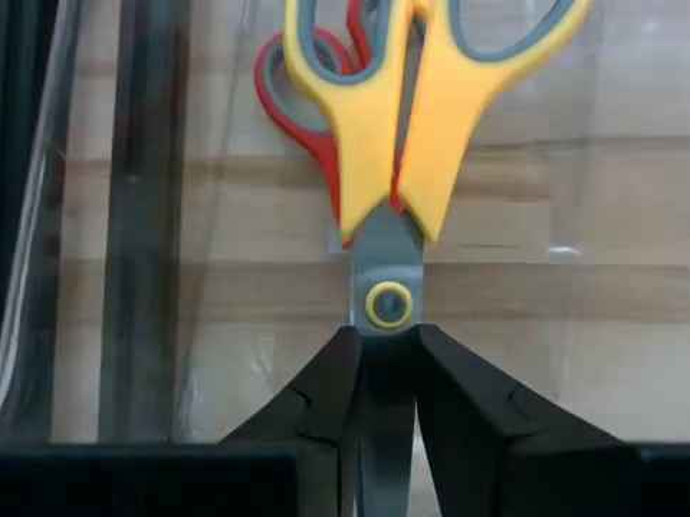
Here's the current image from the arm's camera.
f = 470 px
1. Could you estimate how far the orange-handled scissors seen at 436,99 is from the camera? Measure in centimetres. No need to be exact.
In this image, the depth of the orange-handled scissors seen at 436,99 is roughly 10 centimetres.
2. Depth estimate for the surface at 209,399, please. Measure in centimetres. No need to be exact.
The surface at 209,399 is at a depth of 19 centimetres.
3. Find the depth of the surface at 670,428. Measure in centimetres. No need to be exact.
The surface at 670,428 lies at roughly 16 centimetres from the camera.
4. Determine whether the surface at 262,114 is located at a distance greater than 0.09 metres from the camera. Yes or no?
Yes
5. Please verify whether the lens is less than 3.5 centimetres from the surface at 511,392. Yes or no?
No
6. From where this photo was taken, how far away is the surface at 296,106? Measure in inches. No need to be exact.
The z-distance from the camera to the surface at 296,106 is 7 inches.
